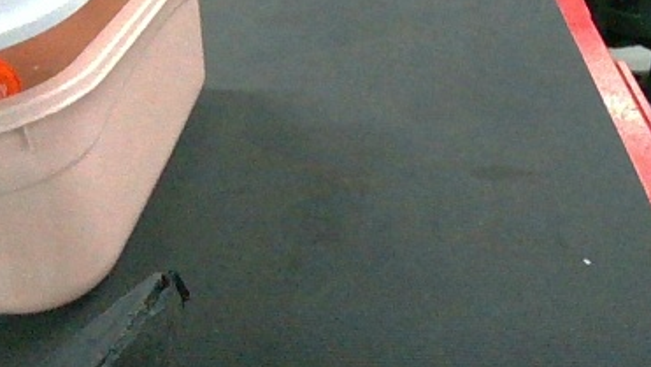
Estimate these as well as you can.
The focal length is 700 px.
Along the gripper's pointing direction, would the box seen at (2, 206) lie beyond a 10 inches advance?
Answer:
no
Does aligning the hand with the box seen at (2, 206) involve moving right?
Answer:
no
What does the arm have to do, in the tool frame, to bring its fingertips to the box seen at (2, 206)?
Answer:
7.5 inches to the left / 4.7 inches down / 7.1 inches forward
